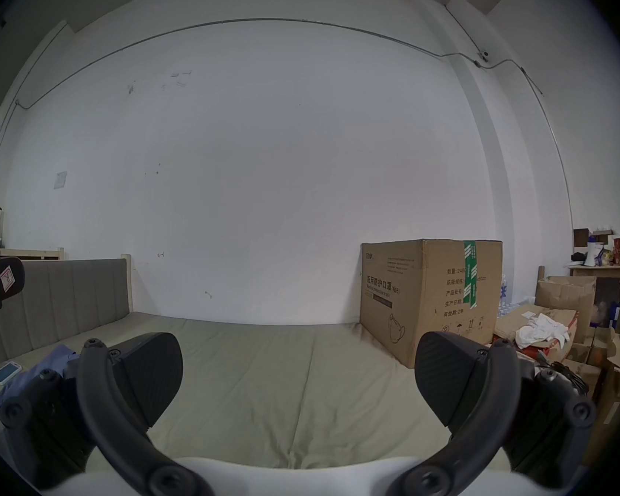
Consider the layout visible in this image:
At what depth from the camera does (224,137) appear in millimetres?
1160

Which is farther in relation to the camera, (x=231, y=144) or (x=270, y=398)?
(x=231, y=144)

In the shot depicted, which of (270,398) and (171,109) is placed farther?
(171,109)

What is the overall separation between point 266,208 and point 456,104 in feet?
6.702

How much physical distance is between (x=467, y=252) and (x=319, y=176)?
0.920 meters

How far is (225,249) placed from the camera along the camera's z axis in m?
1.163

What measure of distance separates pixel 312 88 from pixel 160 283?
1.711m

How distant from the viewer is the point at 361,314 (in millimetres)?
1239

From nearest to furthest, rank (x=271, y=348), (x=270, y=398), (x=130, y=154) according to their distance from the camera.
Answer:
(x=270, y=398)
(x=271, y=348)
(x=130, y=154)

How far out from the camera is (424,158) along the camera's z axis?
1.324 m

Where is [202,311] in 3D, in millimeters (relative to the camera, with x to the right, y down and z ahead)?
(-646, 395, 1135)

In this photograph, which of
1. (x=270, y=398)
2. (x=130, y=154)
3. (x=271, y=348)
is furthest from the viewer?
(x=130, y=154)

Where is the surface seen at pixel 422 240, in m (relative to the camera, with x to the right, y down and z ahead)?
(0.402, -0.022, 0.687)

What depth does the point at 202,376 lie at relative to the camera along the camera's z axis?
1.859 ft

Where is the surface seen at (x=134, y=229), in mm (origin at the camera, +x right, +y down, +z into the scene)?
(-1158, -108, 1064)

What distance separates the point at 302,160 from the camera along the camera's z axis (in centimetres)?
123.1

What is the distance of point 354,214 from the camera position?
1270 mm

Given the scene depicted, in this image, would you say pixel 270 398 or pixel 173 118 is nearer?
pixel 270 398

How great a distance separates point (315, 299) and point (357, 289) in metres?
0.270

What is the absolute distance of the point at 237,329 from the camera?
3.424 feet

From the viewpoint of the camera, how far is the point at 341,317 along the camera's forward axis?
1257mm

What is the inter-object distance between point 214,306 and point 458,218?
1815 millimetres

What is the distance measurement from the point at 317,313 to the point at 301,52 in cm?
201.8
